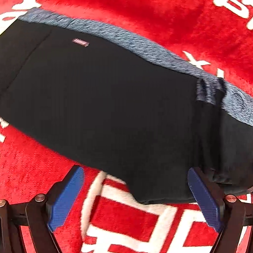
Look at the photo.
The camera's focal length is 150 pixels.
(1) Where along the depth axis is the small label at pixel (81, 42), counting from the camera?
Solution: approximately 179 mm
(2) What's the range from the camera to the spot at pixel (189, 109)?
Solution: approximately 191 mm
(3) Camera-to-spot at pixel (44, 107) range?
Solution: approximately 154 mm
(4) Find the depth of the spot at pixel (242, 97).
Solution: approximately 180 mm
(5) How much distance separates the camera from the spot at pixel (80, 232)?
Solution: approximately 145 mm
